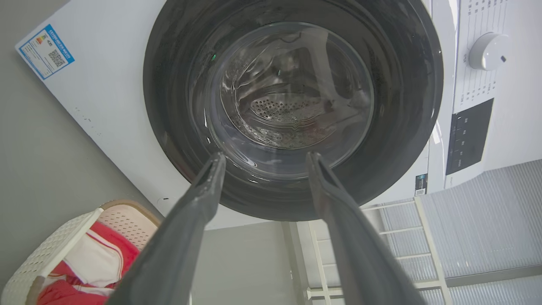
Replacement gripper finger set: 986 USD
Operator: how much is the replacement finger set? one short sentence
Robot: The replacement gripper finger set costs 986 USD.
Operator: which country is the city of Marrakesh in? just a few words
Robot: Morocco, in North Africa
Operator: What is the Euclidean distance between the surface at [264, 79] and the basket seen at [50, 250]?
Robot: ~47.1cm
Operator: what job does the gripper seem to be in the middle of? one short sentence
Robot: It seems to be doing laundry at a washing machine.
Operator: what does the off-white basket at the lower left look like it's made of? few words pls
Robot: Plastic, by the look of it
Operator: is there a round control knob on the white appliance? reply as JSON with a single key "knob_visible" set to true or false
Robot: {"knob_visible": true}
